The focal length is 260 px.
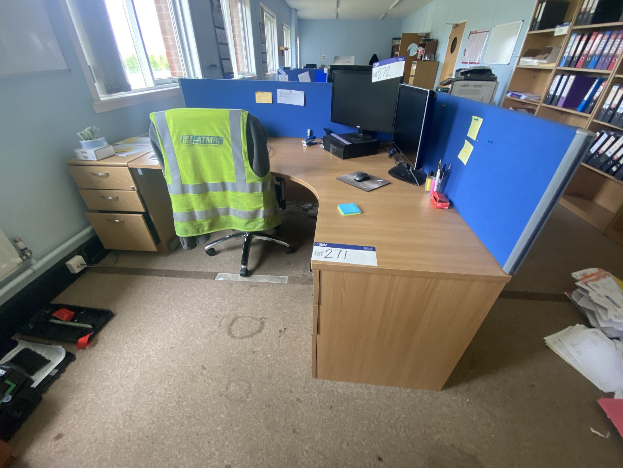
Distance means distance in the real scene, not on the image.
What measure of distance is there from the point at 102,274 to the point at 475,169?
7.65 feet

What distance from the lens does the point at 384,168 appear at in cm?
163

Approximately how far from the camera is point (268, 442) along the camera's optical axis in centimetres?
105

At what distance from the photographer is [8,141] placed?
140 centimetres

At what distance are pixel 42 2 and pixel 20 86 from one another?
1.76ft

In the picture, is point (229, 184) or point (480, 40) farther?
point (480, 40)

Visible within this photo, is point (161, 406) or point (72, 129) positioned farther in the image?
point (72, 129)

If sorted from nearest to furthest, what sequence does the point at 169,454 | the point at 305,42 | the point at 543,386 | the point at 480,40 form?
the point at 169,454 < the point at 543,386 < the point at 480,40 < the point at 305,42

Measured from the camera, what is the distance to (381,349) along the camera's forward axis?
1.09m

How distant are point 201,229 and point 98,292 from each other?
84 cm

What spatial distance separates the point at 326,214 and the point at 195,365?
1.00 m

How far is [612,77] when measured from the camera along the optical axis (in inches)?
86.0

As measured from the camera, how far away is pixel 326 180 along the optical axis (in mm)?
1438

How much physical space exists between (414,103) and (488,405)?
4.74ft

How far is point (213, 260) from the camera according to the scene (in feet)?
6.57

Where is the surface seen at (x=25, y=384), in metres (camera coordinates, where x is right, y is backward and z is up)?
(-1.23, -1.12, -0.64)

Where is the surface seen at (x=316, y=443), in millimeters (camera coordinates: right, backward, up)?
(20, -1052, -841)

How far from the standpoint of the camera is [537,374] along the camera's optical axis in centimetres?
130

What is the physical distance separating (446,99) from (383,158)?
0.55m

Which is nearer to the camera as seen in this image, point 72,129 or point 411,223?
point 411,223

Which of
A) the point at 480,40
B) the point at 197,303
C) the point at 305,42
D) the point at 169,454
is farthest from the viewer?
the point at 305,42

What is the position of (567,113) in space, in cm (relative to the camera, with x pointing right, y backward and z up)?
(283, -290, 133)

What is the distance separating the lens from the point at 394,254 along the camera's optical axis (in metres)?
0.88
